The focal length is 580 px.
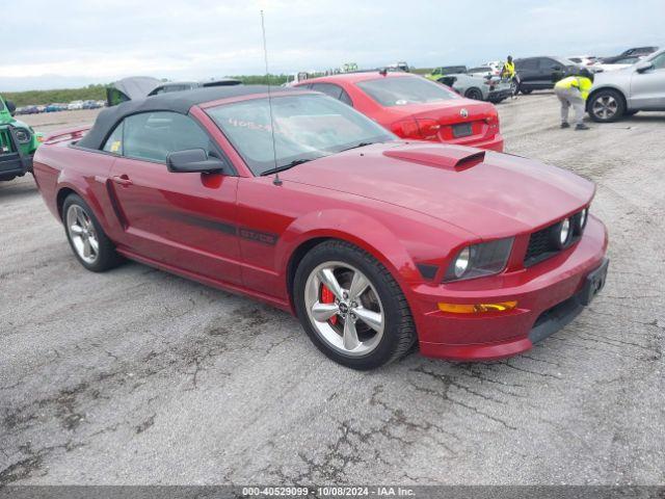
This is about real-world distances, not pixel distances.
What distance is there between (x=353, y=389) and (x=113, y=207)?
256cm

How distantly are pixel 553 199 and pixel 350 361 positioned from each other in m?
1.41

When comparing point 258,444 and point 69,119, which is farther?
point 69,119

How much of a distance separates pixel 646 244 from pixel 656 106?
8.57 meters

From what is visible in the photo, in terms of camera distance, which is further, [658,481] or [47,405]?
[47,405]

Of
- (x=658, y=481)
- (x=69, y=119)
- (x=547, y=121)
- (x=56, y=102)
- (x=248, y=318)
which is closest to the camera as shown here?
(x=658, y=481)

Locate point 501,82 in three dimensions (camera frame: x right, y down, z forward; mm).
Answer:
(6295, -6217, 21469)

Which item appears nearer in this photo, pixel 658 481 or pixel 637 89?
pixel 658 481

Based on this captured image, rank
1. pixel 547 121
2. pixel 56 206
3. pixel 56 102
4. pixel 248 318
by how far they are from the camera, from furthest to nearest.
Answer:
pixel 56 102 → pixel 547 121 → pixel 56 206 → pixel 248 318

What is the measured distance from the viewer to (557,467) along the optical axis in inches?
93.4

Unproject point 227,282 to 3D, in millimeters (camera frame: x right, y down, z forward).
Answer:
(-703, 218, 3836)

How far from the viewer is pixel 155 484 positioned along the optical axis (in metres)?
2.44

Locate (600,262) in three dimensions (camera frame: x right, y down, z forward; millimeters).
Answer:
(1466, 71, 3154)

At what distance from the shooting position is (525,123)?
559 inches

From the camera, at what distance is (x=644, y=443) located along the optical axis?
2467mm

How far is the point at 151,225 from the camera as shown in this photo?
13.9 feet

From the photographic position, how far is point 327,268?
3.13 meters

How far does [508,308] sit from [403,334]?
0.53 meters

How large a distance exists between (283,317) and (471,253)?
64.4 inches

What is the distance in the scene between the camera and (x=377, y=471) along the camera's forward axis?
243cm

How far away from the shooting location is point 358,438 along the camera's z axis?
2.65m

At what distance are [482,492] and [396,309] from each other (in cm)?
92

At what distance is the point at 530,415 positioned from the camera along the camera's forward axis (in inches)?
107
